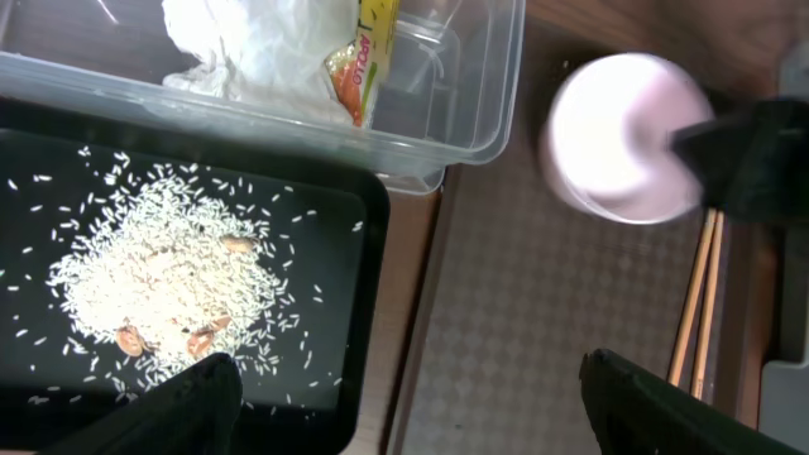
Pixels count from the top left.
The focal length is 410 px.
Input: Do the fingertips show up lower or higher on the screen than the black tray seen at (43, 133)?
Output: Lower.
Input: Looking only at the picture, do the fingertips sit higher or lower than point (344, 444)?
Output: Higher.
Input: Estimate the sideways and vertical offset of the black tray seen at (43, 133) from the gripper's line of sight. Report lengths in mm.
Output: Left 237 millimetres / up 11 millimetres.
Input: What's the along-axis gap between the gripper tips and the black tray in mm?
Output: Roughly 193 millimetres.
